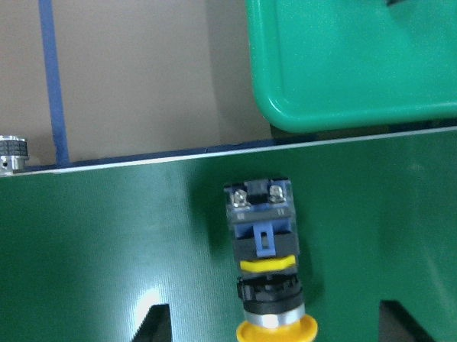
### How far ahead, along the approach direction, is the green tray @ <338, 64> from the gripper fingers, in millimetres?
Roughly 105 mm.

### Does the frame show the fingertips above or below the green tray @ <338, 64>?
Below.

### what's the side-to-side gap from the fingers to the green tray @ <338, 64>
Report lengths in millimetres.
Right 53 mm.

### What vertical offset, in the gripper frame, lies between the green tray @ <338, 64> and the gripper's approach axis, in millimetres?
Up 130 mm.

